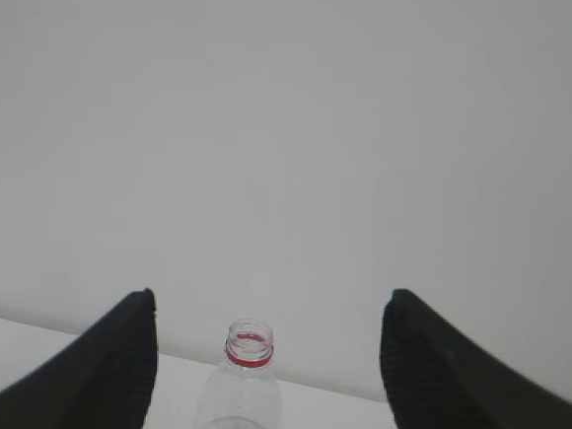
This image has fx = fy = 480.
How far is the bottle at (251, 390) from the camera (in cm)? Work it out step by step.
Actual span ≈ 5.2 cm
Edge pixels: (203, 390), (279, 390)
Span in the image = 279 - 203 = 76 px
Depth = focal length × actual span / span in the image = 480 × 5.2 / 76 = 32.8 cm
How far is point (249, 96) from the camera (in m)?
0.50
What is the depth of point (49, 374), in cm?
8.2
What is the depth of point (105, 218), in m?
0.58
